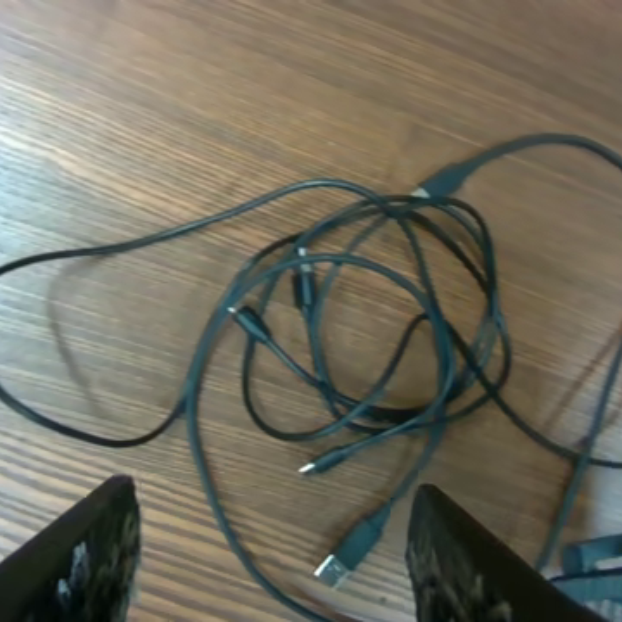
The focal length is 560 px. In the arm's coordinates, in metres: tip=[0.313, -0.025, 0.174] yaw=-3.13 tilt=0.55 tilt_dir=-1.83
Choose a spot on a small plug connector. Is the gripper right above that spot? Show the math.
Small plug connector: pixel (346, 555)
Where the gripper would land: (217, 405)
Gap right in the picture: about 0.065 m
Gap up in the picture: about -0.076 m
Picture right, in the arm's axes = (cos(yaw), sin(yaw)) = (cos(-3.13), sin(-3.13)) = (-1.000, -0.012)
Picture up, in the arm's axes = (-sin(yaw), cos(yaw)) = (0.012, -1.000)
Move = gap right * picture right + gap up * picture up = 0.065 * (-1.000, -0.012) + (-0.076) * (0.012, -1.000) = (-0.066, 0.075) m
New position = tip + move = (0.313, -0.025) + (-0.066, 0.075) = (0.247, 0.050) m
Length of the move = sqrt((-0.066)^2 + 0.075^2) = 0.100 m
Lined up (within 0.02 m)? 0.100 >= 0.02, so no
